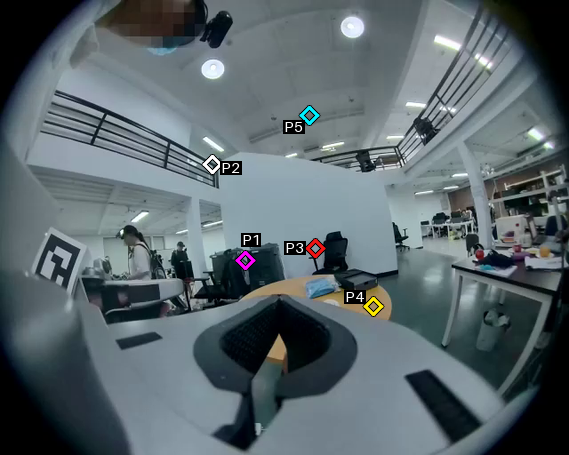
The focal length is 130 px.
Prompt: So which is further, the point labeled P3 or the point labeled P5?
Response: The point labeled P5.

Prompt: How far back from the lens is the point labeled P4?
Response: About 1.8 ft.

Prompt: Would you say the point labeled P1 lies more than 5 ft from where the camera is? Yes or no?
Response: Yes.

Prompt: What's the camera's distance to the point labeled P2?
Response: About 10.3 ft.

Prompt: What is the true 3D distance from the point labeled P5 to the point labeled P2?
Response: About 13.6 ft.

